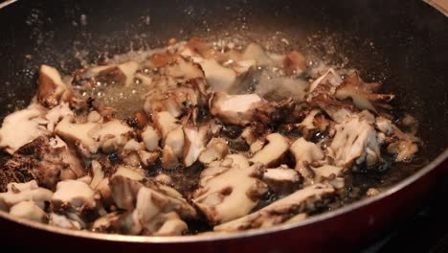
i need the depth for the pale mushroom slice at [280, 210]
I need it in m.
It's about 0.429 m away.

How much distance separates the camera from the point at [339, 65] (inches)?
It's roughly 22.5 in from the lens.

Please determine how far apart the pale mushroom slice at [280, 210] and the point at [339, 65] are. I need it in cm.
Best guess: 17.2 cm.

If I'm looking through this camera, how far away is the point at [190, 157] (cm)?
The point at [190, 157] sits about 48.6 cm away.

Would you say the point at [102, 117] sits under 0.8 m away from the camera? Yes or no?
Yes.

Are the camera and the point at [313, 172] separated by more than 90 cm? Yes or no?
No.

